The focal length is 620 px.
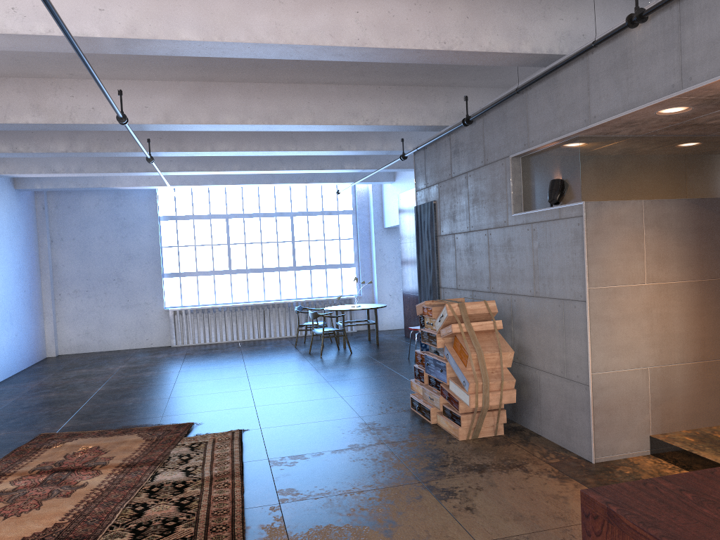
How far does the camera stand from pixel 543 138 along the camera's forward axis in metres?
5.58

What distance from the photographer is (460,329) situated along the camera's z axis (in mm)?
5873

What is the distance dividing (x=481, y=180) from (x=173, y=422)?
4.47 metres

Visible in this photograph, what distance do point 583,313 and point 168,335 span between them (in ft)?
37.5

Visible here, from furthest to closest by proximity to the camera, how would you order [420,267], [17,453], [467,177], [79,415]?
1. [420,267]
2. [79,415]
3. [467,177]
4. [17,453]

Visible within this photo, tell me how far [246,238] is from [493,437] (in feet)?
33.6

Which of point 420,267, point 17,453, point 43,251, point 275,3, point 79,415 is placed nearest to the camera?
point 275,3

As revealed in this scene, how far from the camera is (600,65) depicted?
185 inches

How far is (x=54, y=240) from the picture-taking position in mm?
13692

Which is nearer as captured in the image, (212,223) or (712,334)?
(712,334)

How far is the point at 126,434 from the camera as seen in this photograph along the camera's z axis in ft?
21.8

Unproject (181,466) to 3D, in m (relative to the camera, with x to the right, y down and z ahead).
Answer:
(-1.82, 1.62, 5.52)

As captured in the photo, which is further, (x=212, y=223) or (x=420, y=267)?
(x=212, y=223)

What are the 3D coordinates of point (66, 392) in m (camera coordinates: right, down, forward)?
(-4.80, 1.64, 9.34)

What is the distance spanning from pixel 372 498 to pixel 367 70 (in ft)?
16.0

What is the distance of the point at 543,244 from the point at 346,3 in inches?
105

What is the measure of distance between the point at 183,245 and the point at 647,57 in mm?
12195

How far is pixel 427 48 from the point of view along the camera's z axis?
5127mm

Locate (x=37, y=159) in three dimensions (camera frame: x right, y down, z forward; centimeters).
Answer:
(-581, -207, 1037)

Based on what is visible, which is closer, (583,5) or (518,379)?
(583,5)

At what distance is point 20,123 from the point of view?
689 cm

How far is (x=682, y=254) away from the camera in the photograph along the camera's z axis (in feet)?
17.3

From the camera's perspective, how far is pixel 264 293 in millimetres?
15000
